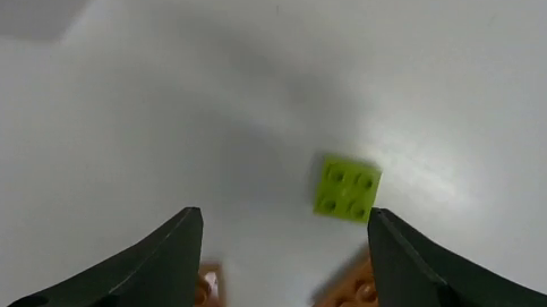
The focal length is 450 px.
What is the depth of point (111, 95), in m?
0.26
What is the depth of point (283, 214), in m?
0.27
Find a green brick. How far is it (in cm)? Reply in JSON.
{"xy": [349, 182], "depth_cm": 24.4}
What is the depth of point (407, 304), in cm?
9.9
